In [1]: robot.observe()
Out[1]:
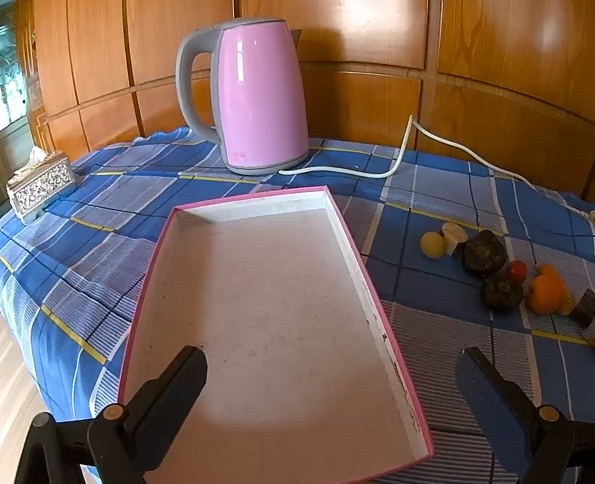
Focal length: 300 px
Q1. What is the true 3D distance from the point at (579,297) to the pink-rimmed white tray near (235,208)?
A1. About 16.7 inches

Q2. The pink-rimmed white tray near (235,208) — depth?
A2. About 13.6 inches

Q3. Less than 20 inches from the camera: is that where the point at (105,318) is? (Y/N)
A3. Y

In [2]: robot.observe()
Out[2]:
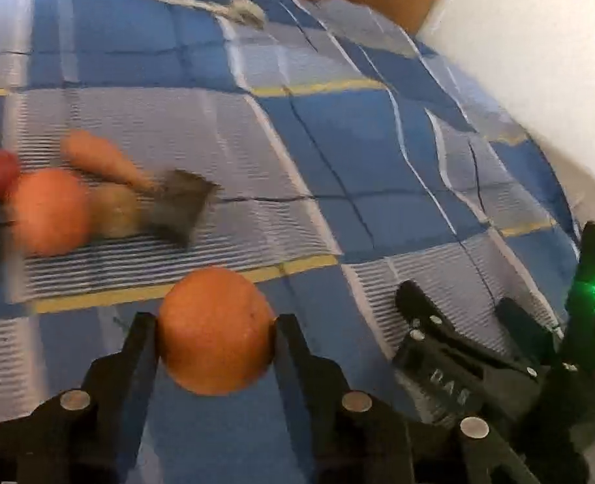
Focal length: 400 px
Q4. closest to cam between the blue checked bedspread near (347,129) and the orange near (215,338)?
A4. The orange

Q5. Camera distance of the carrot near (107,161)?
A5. About 7.4 inches

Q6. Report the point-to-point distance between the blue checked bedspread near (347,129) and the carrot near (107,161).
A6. About 8.0 inches

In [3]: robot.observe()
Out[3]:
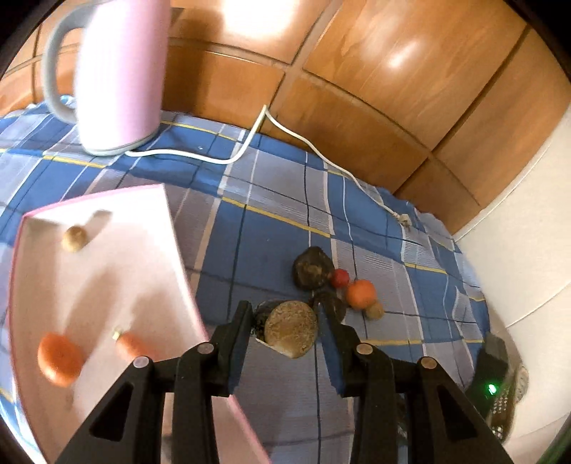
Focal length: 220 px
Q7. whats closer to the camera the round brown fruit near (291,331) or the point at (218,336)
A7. The point at (218,336)

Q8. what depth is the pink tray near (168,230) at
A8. About 7.1 inches

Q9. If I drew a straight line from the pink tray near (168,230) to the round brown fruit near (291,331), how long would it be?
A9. About 5.6 inches

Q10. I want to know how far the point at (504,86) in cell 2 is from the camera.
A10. About 22.4 inches

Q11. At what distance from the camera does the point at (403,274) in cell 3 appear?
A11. About 14.0 inches

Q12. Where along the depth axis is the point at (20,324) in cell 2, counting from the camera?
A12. About 5.3 inches

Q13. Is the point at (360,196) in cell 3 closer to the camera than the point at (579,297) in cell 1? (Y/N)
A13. N

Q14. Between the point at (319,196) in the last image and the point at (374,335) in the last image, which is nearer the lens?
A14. The point at (374,335) in the last image

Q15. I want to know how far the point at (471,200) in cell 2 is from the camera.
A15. About 14.1 inches

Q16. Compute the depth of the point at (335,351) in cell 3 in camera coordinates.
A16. About 3.0 inches

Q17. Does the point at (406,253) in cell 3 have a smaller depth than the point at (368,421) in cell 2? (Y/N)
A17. N

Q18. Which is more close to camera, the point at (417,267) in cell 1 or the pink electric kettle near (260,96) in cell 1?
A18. The point at (417,267) in cell 1

